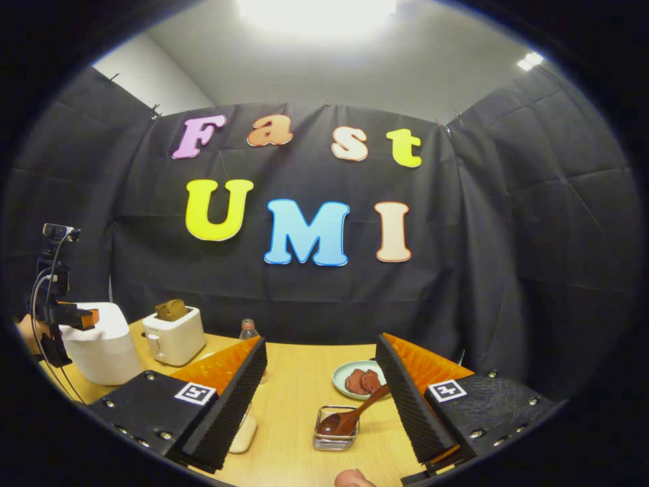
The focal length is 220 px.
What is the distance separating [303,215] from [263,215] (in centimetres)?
17.5

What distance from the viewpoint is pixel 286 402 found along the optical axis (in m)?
0.392

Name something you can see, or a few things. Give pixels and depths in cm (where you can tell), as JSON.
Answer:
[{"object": "pale green plate", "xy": [349, 368], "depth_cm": 54.9}, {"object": "dark brown wooden spoon", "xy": [352, 416]}, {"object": "light wooden tabletop", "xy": [298, 398], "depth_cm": 41.0}]

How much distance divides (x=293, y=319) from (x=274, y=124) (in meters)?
1.071

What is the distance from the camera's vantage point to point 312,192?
93.0 cm

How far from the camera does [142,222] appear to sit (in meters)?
0.785

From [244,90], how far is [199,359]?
290.7cm

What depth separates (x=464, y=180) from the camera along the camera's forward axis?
881 mm

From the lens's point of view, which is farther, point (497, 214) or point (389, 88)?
point (389, 88)

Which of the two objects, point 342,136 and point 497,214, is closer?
point 497,214

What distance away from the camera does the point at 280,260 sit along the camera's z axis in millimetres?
887

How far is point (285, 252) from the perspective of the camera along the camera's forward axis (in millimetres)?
892

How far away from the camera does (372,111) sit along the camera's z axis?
103.5cm

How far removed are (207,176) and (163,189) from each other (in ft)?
0.836

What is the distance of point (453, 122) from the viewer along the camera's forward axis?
0.963 metres

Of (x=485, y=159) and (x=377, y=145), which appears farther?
(x=377, y=145)

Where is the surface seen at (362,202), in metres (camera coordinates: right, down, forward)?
(0.167, -0.206, 0.940)

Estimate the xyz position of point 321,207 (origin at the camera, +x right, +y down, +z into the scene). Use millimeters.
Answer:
(-13, -177, 924)
